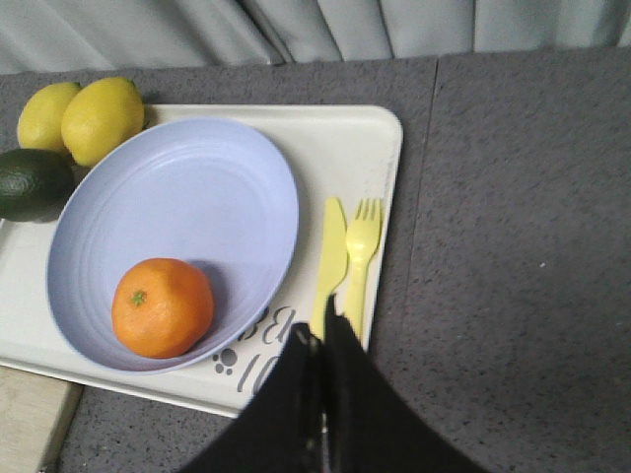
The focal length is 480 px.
Prompt: If a sorter got both items wrong, which would it have put in the 'large' bin: the orange at <163, 305> or the plate at <198, 191>?
Response: the orange

Prompt: To describe the plate at <198, 191> compared to the orange at <163, 305> in real life, which word is accurate, smaller or bigger?
Response: bigger

